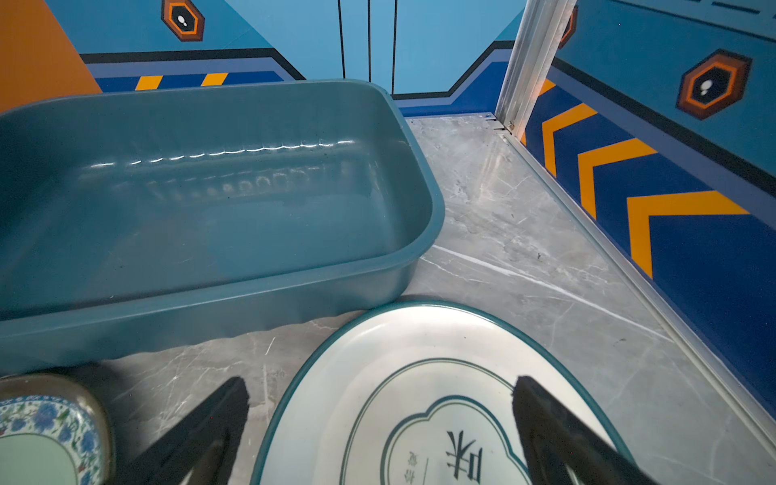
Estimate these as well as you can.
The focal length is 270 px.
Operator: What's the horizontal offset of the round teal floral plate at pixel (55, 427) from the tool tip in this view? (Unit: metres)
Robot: Should be 0.18 meters to the left.
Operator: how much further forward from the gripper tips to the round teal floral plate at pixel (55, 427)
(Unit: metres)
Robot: The round teal floral plate at pixel (55, 427): 0.03 meters.
